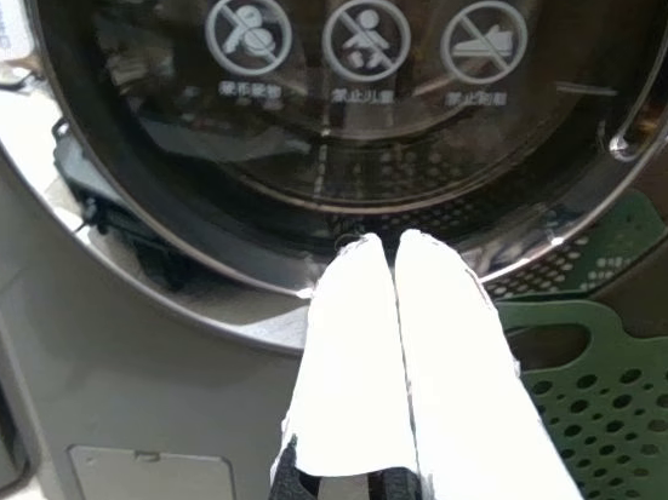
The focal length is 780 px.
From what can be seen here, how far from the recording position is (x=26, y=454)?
2.875 feet

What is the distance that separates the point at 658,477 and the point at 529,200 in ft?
1.090

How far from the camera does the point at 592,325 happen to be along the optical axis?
0.618m

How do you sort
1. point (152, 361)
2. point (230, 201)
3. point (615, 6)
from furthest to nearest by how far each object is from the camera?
point (152, 361)
point (230, 201)
point (615, 6)

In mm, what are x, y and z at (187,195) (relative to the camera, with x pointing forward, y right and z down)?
(571, -108, -39)

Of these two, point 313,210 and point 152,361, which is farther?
point 152,361

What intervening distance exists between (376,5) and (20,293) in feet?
1.212

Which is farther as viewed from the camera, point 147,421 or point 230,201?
point 147,421

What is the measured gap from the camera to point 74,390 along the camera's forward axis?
703mm

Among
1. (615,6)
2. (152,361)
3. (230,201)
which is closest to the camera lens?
(615,6)

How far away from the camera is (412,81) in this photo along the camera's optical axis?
52.1 cm

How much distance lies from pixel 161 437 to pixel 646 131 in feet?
1.612

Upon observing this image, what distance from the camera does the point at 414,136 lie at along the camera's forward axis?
544 mm

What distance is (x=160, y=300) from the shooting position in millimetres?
618

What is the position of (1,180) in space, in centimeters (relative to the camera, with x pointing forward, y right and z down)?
(57.4, -24.4, -5.0)

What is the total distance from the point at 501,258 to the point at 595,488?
0.299m

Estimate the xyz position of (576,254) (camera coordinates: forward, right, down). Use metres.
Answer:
(0.582, 0.175, 0.004)

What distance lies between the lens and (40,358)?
684mm

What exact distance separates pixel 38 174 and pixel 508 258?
0.344m

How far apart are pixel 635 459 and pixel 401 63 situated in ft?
1.442

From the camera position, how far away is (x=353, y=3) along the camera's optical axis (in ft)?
1.622

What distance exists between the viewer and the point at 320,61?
515 millimetres
